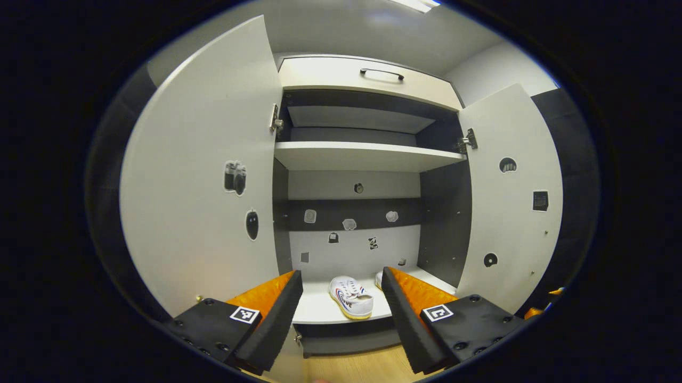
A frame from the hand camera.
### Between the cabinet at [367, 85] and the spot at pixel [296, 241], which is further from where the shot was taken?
spot at pixel [296, 241]

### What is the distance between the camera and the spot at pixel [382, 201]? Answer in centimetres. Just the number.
60.2

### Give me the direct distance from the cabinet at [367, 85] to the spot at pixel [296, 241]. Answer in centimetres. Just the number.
57.7

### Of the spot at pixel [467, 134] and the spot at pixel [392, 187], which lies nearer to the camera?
spot at pixel [467, 134]

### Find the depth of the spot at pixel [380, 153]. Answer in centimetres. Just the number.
38.3

